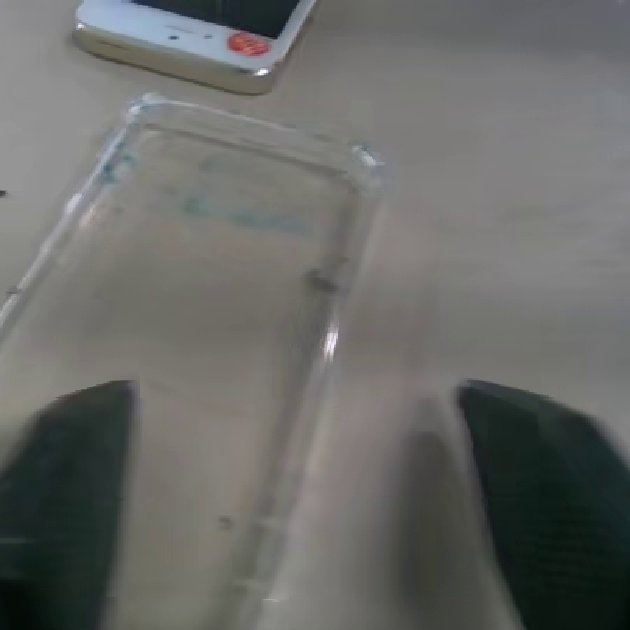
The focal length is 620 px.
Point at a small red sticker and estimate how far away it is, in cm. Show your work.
Location: (241, 42)
Opposite edges: (227, 44), (269, 44)
Span in pixels = 269 − 227 = 42 px
Actual span ≈ 1.1 cm
Depth = focal length × actual span ÷ span in pixels = 620 × 1.1 ÷ 42 = 16.2 cm
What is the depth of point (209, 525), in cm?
9.5
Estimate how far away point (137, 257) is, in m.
0.12
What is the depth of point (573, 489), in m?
0.07
